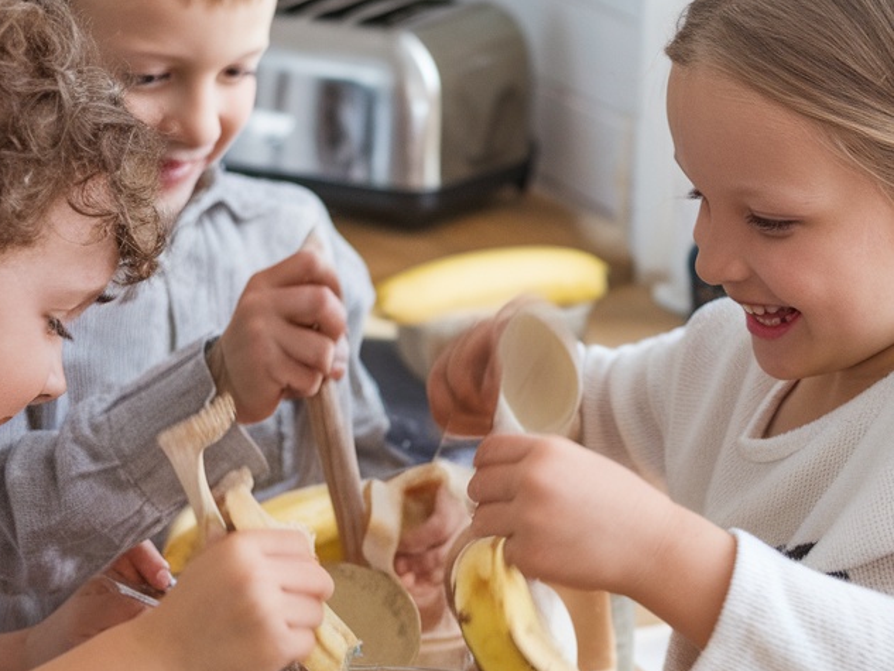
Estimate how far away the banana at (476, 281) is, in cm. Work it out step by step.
Opposite edges: (376, 298), (607, 267)
Physical size ~ 24.7 cm
Apparent size = sqrt((607 - 376)**2 + (298 - 267)**2) = 233 px
Focal length ~ 2020 px
Distance from the camera = focal length * physical size / apparent size = 2020 * 24.7 / 233 = 214.1 cm
